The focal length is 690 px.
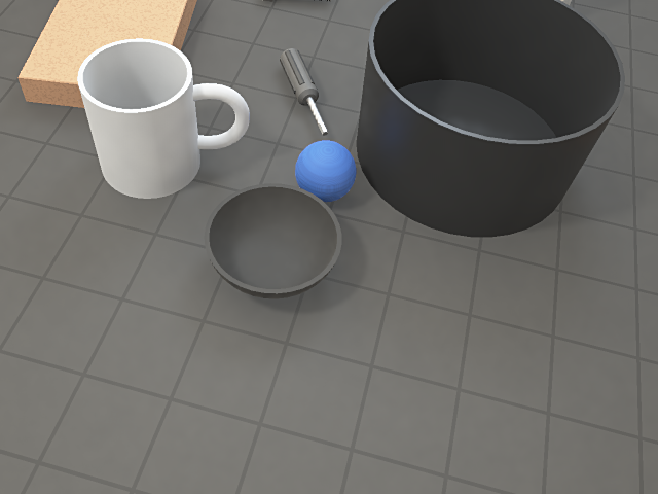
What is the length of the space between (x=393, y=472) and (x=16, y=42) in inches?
18.01

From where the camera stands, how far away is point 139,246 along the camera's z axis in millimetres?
457

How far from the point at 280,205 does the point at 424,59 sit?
0.186m

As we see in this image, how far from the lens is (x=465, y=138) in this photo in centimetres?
41.1

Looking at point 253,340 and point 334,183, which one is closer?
point 253,340

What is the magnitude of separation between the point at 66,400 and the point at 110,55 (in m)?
0.226

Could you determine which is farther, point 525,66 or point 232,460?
point 525,66

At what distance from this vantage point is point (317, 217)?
1.507 feet

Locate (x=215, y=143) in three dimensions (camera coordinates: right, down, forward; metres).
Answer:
(-0.081, -0.074, 0.487)

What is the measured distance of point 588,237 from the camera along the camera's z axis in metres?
0.494

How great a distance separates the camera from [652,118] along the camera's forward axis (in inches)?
22.65

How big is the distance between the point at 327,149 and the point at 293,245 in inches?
2.70

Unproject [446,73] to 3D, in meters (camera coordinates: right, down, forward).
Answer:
(0.098, -0.144, 0.572)

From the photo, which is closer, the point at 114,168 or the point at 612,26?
the point at 114,168

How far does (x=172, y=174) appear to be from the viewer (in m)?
0.471

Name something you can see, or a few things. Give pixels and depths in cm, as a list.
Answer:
- pot [488,94]: 57.1 cm
- ball [326,170]: 46.0 cm
- bowl [272,240]: 46.4 cm
- mug [154,134]: 43.5 cm

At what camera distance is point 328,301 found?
1.458ft

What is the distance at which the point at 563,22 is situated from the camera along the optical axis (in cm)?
50.3
